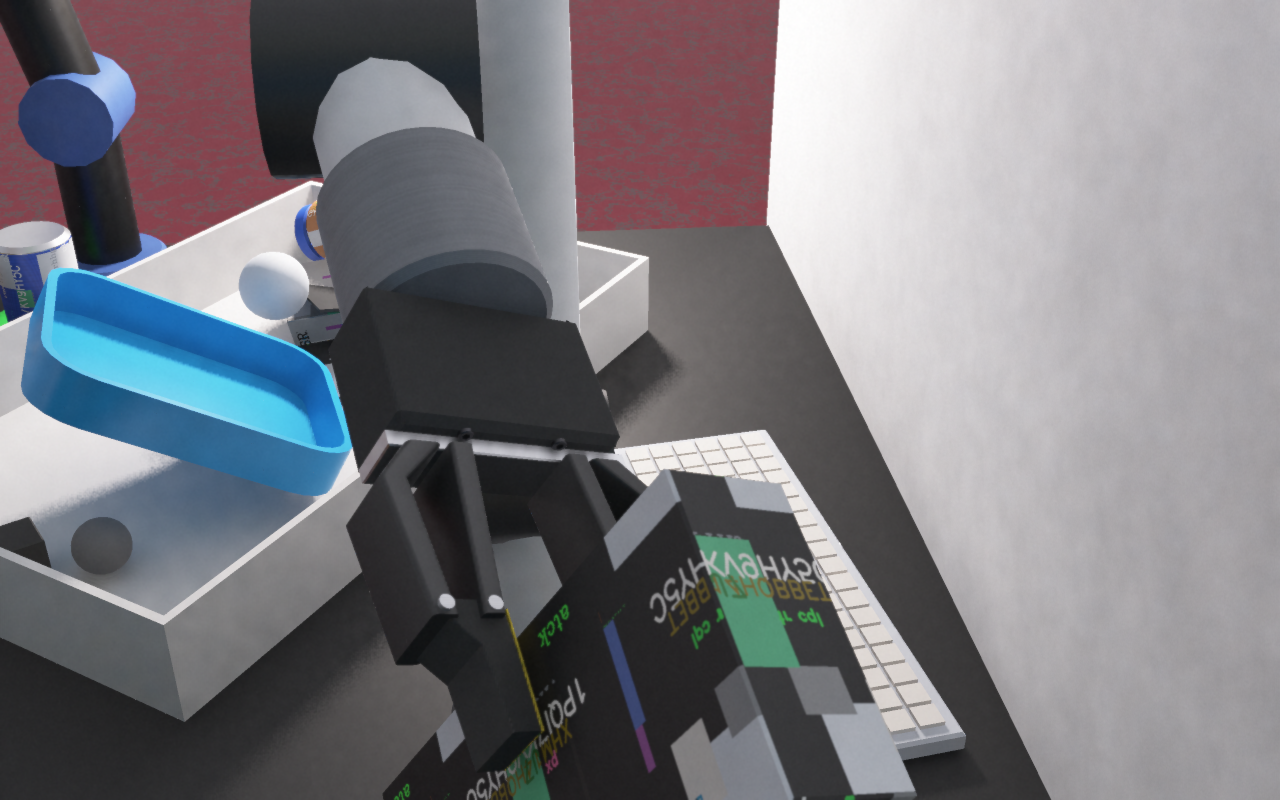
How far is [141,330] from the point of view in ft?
3.44

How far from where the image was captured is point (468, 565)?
0.37m

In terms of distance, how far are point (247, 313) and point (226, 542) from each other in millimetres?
380

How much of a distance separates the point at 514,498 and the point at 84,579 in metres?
0.43

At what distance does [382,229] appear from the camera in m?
0.44

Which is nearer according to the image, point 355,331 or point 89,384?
point 355,331

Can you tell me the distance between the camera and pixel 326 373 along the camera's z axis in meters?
1.08

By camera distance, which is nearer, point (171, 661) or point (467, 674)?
point (467, 674)

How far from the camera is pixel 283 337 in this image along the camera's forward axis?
4.069ft

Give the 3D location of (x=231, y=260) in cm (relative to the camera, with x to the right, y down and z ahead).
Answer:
(-40.1, -13.7, 130.8)

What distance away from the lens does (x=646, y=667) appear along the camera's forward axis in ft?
1.04

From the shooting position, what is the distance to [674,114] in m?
4.02

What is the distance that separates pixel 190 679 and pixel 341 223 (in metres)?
0.45

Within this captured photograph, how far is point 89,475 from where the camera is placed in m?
1.03

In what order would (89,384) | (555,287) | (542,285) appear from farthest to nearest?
(89,384), (555,287), (542,285)

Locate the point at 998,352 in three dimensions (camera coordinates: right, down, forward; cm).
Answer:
(21.8, -2.9, 81.0)

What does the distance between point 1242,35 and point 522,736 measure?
1.316 ft
